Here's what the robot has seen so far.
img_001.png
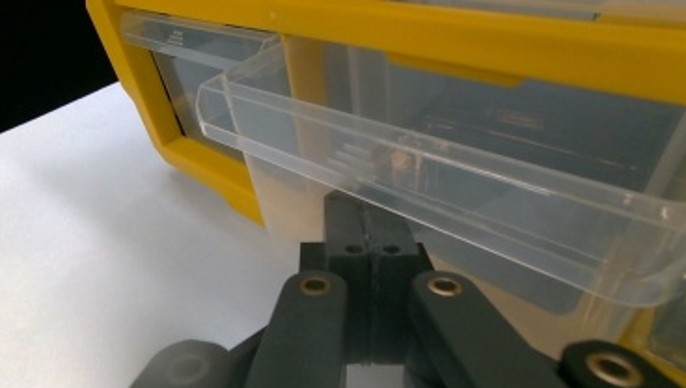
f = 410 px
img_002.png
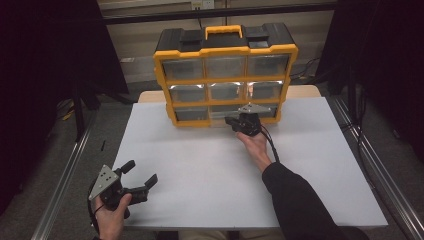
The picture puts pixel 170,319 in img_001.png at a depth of 17.9 cm.
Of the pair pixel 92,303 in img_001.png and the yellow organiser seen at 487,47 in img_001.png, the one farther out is pixel 92,303 in img_001.png.
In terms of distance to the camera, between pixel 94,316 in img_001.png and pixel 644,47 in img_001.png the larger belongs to pixel 94,316 in img_001.png.
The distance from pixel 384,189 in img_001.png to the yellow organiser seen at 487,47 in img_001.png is 4.3 cm.
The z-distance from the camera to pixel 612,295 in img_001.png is 6.8 cm.
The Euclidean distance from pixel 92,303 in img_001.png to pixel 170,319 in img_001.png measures 4.5 cm.
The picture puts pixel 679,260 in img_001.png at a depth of 5.9 cm.
